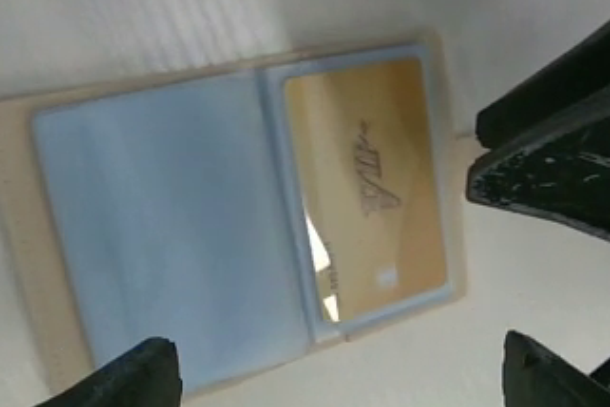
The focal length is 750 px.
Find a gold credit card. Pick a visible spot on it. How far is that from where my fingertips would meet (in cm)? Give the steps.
Where the fingertips would meet: pixel (337, 355), depth ≈ 14.9 cm
Gold credit card: pixel (358, 120), depth ≈ 25.7 cm
Forward = object depth − fingertip depth = 25.7 − 14.9 = 10.8 cm
Right of the fingertips ≈ 0.8 cm
Down from the fingertips ≈ -6.7 cm
Straight-line distance = √(forward² + right² + down²) = √(10.8² + 0.8² + (-6.7)²) = 12.7 cm
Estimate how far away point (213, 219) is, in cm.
23.8
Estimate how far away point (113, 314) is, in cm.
22.9
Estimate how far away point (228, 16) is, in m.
0.232
